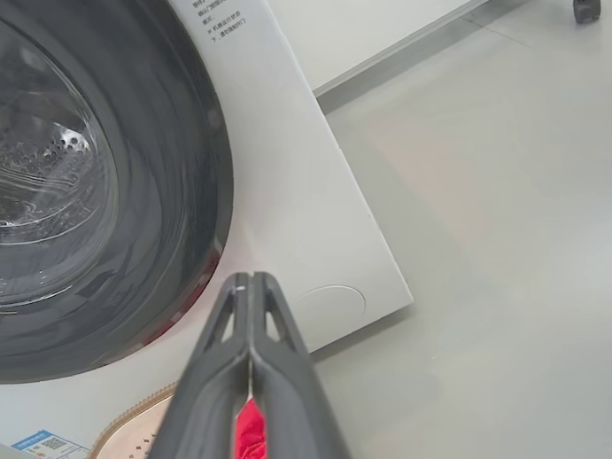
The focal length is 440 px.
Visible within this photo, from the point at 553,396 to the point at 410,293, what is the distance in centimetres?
19.5

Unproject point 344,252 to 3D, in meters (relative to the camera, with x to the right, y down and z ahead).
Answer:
(0.044, 0.027, 0.506)

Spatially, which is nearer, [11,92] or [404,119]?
[11,92]

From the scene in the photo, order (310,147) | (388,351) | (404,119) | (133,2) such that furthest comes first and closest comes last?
1. (404,119)
2. (388,351)
3. (310,147)
4. (133,2)

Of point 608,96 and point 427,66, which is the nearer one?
point 608,96

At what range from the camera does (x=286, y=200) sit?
448 millimetres

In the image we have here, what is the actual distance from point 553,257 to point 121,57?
1.763 feet

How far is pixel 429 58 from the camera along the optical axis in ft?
3.634

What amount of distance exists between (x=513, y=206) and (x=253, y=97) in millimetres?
452

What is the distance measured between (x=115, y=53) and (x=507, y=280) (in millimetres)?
514

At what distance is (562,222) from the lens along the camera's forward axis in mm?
604

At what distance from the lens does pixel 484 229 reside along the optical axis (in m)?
0.659

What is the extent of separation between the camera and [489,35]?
1054 mm

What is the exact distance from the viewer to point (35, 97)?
1.207ft

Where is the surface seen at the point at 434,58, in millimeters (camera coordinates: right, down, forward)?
(303, -404, 1104)

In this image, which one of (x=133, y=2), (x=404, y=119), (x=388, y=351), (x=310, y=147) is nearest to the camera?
(x=133, y=2)

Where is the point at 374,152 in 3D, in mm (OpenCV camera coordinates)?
(140, -156, 937)

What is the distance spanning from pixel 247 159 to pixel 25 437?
1.649 feet

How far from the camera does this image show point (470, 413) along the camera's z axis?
18.74 inches

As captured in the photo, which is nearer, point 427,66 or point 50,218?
point 50,218

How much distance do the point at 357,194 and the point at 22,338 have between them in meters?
0.390

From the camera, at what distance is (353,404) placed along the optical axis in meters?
0.544

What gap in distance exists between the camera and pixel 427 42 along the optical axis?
1091 millimetres
